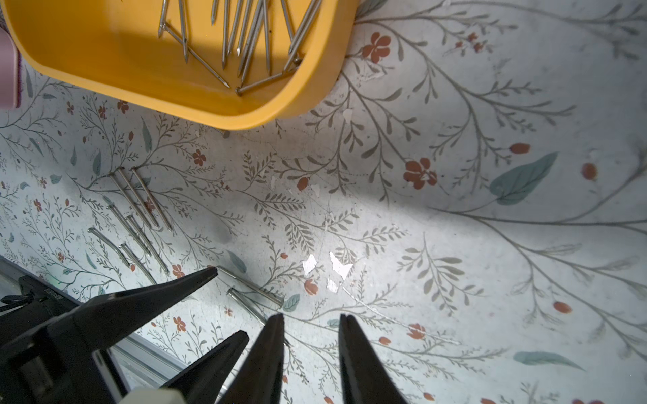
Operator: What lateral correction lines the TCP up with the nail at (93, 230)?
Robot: left 28.8 centimetres
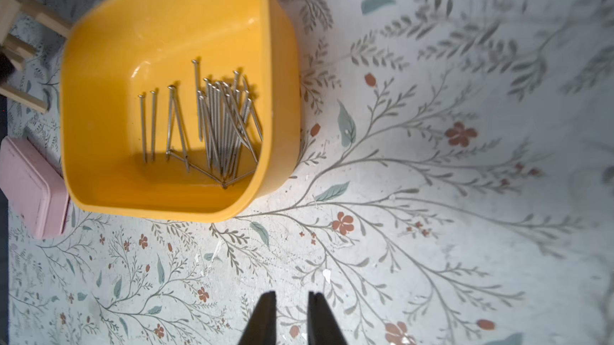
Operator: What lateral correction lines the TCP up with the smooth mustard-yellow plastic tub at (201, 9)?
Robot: left 8.1 centimetres
